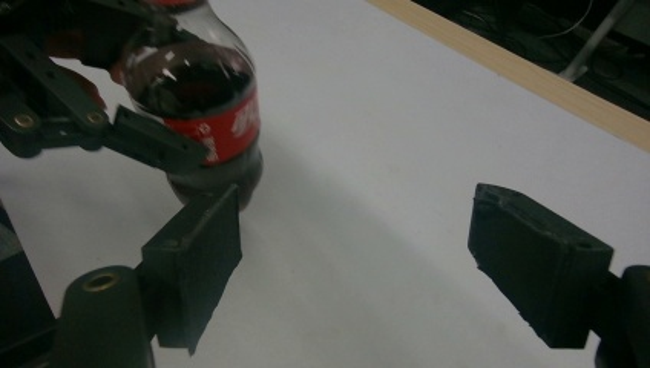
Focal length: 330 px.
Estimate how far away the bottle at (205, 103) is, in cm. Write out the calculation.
Real size: about 5.5 cm
Endpoints: (137, 108), (256, 100)
Size in pixels = sqrt((256 - 137)^2 + (108 - 100)^2) = 119 px
Distance = focal length * real size / size in pixels = 330 * 5.5 / 119 = 15.3 cm
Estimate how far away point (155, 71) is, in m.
0.145
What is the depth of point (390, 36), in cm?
43.9
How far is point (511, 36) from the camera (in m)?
1.581
